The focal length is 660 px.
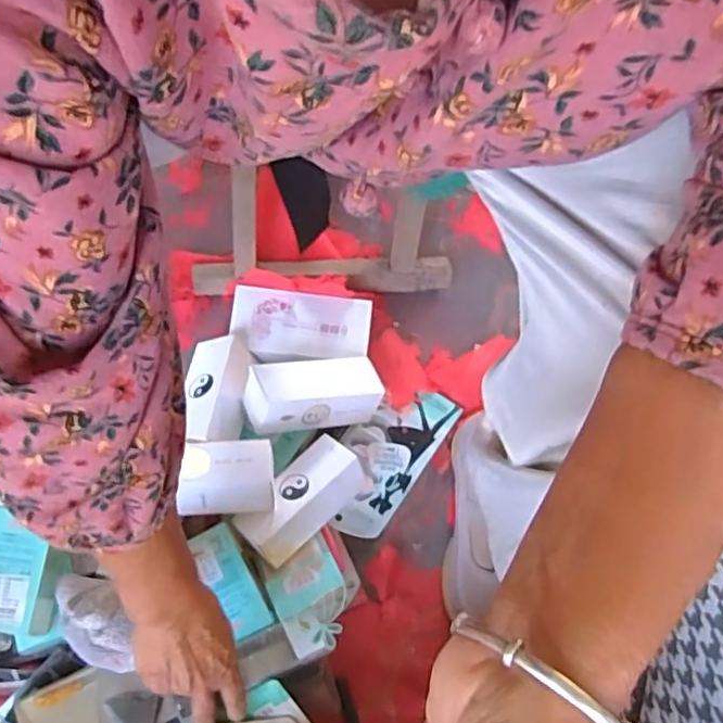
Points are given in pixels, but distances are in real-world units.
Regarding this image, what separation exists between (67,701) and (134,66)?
0.536 metres

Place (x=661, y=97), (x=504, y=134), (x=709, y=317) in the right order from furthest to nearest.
(x=504, y=134)
(x=661, y=97)
(x=709, y=317)

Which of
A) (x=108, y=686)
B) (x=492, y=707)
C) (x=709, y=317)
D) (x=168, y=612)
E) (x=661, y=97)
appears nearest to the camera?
(x=492, y=707)

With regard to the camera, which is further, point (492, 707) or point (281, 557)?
point (281, 557)

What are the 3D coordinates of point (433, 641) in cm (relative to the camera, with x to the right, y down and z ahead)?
(7.3, 28.7, 64.2)

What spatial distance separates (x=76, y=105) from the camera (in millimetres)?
210

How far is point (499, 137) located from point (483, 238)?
54.2 cm

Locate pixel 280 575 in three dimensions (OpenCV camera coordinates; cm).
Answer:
(-7.9, 21.0, 60.9)

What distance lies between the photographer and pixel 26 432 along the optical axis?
28.0 cm

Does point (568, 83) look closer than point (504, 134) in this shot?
Yes

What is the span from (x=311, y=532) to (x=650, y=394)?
1.508 feet

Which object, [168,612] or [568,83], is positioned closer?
[568,83]

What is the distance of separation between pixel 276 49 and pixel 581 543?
0.170 meters

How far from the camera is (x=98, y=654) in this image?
454 millimetres

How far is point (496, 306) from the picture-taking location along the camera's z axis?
790 millimetres

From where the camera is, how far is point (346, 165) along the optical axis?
0.317 metres

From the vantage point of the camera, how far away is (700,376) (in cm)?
22.1

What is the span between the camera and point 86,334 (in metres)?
0.278

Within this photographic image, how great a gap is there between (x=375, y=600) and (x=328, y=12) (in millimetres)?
582

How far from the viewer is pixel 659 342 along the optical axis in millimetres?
237

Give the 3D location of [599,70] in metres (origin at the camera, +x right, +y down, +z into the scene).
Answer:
(0.076, -0.091, 0.243)

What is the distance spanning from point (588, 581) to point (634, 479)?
3.6 centimetres

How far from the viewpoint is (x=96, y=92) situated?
0.210 m
